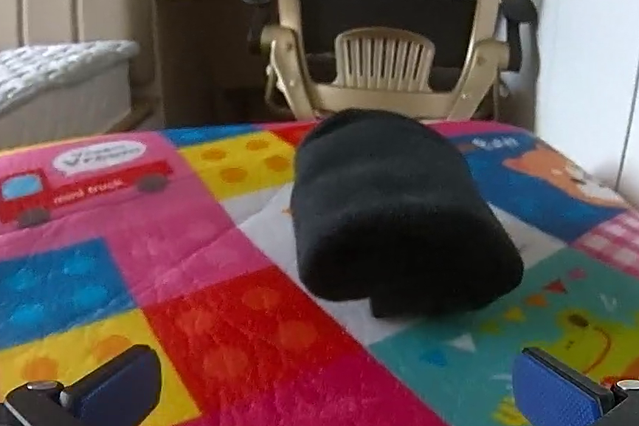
width (the folded black garment at pixel (400,225)) (centimetres)	10.7
camera depth of the folded black garment at pixel (400,225) (centimetres)	28.0
